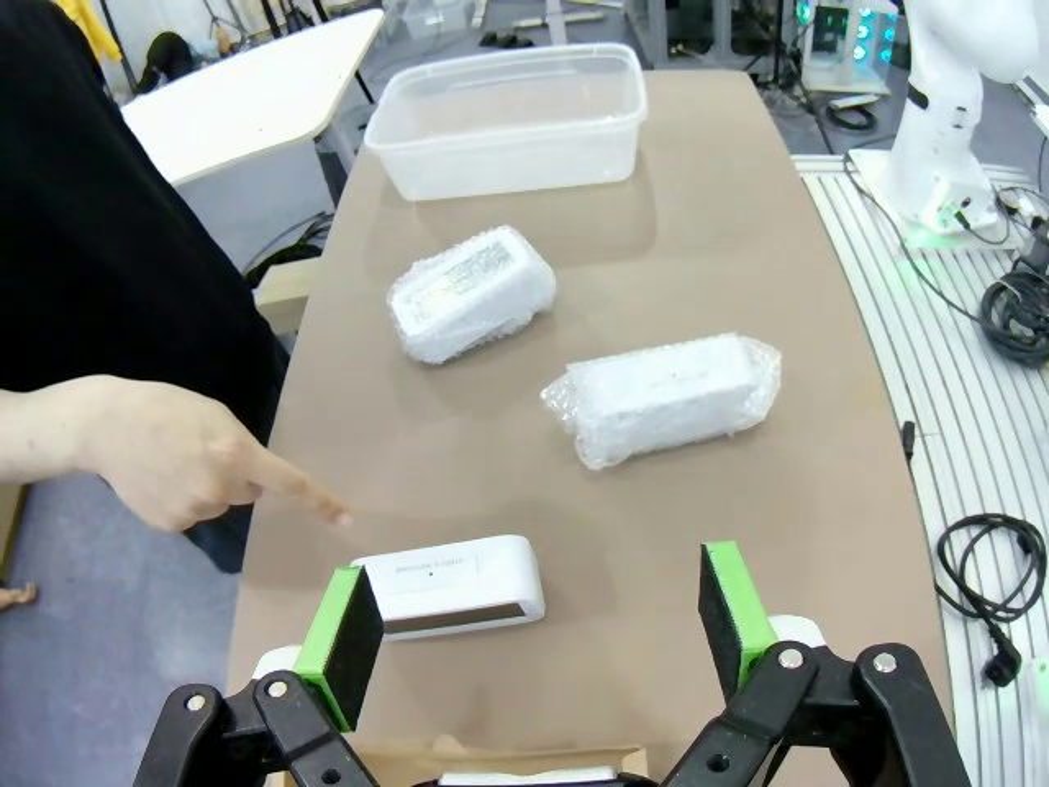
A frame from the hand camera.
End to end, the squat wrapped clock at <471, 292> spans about 0.15 metres.
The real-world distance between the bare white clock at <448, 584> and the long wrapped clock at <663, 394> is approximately 0.20 metres.
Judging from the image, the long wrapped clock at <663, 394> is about 0.17 metres long.
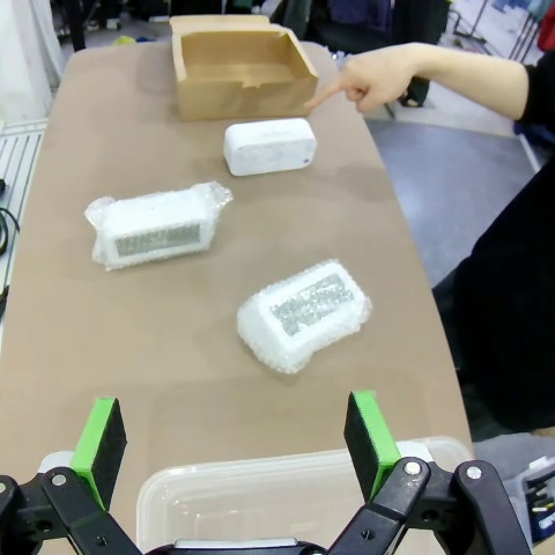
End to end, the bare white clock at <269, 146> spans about 0.14 metres.
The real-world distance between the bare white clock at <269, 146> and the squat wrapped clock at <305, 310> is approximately 0.27 metres.
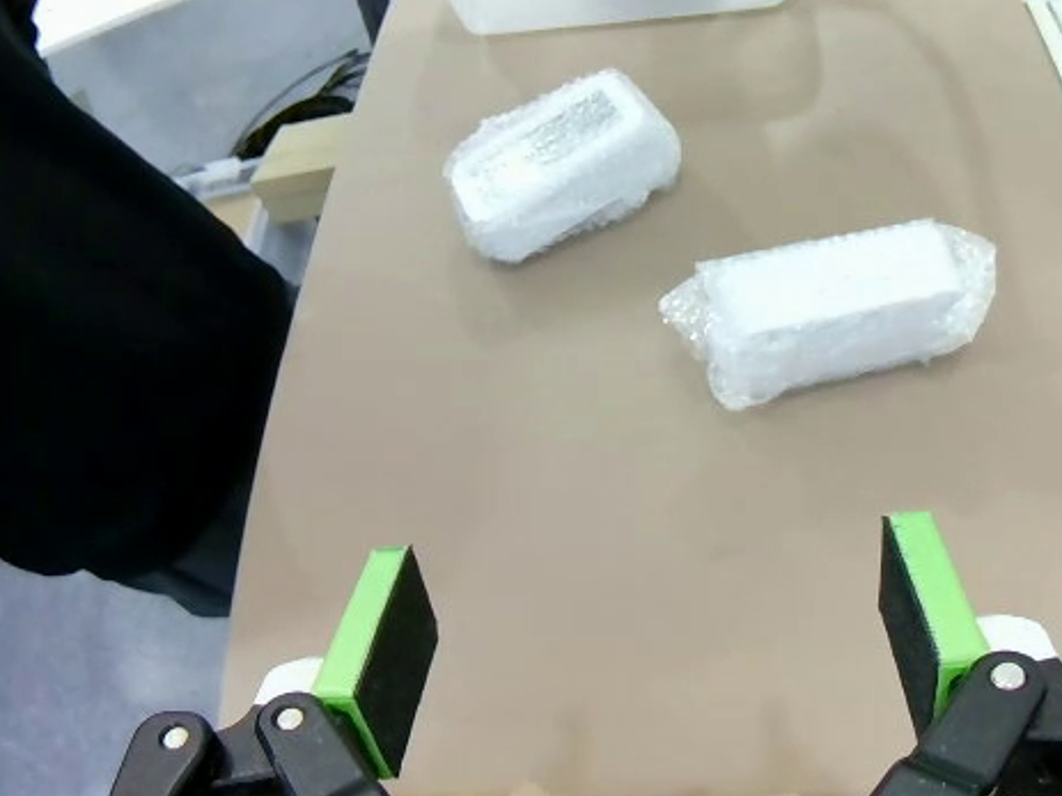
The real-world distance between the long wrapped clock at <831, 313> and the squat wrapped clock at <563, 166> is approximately 0.20 metres.
